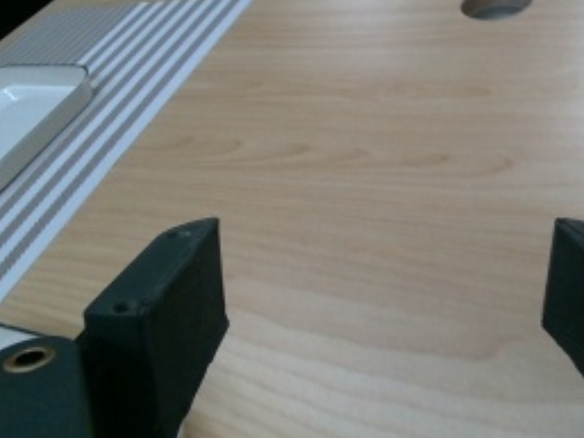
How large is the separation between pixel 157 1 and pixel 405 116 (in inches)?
14.43

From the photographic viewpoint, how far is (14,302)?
294mm

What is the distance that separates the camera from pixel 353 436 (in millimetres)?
181

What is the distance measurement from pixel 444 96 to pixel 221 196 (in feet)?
0.478

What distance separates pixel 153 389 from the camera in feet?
0.231

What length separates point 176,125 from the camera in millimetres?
363

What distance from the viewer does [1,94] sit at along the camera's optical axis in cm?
49.1

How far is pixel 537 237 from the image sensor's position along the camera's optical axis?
208 mm

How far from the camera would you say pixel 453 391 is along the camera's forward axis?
17.9 cm

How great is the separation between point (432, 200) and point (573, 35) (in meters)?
0.155

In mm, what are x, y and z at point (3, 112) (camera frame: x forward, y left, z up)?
(464, 253, 95)

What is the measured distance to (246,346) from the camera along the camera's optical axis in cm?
22.3

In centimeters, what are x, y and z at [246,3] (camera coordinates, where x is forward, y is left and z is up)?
(46.6, 4.1, 20.1)

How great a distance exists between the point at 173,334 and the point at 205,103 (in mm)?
315

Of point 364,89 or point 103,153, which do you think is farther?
point 103,153

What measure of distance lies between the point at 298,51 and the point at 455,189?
0.194 m

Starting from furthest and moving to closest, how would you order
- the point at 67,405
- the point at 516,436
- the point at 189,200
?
the point at 189,200 → the point at 516,436 → the point at 67,405

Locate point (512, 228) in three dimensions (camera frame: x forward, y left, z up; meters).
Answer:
(0.215, -0.100, -0.004)

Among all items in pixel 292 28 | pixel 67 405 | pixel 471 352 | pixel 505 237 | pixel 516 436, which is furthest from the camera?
pixel 292 28

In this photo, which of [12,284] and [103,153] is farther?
[103,153]

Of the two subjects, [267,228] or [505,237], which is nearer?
[505,237]

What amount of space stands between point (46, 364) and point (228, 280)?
185 mm

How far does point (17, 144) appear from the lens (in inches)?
14.89
